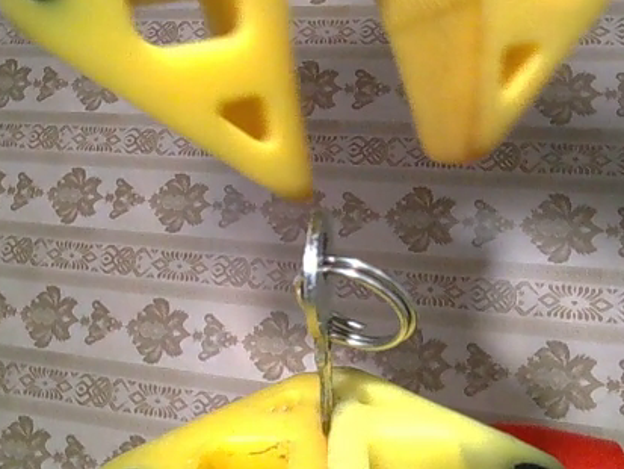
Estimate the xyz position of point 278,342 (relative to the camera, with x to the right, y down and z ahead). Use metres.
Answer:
(-0.034, 0.110, 0.615)

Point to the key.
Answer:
[324,369]

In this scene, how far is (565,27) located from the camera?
65 mm

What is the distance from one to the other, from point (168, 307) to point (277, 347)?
0.425 ft

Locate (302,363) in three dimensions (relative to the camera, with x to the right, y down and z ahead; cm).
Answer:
(-0.9, 12.9, 60.6)

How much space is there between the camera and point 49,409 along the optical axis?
2.155 ft

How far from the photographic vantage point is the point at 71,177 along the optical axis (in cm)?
70.5

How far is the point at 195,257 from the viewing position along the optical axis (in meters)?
0.65

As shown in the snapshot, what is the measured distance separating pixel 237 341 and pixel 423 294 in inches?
7.79

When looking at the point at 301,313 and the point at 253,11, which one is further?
the point at 301,313

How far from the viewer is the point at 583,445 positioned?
1.151ft

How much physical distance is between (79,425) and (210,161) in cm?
31.7

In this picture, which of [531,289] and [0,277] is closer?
[531,289]

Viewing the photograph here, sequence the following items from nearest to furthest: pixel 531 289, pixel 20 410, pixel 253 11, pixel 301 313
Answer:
1. pixel 253 11
2. pixel 531 289
3. pixel 301 313
4. pixel 20 410

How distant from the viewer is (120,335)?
0.65m

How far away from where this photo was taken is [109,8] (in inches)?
2.16

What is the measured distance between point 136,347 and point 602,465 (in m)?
0.47

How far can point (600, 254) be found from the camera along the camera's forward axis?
558mm
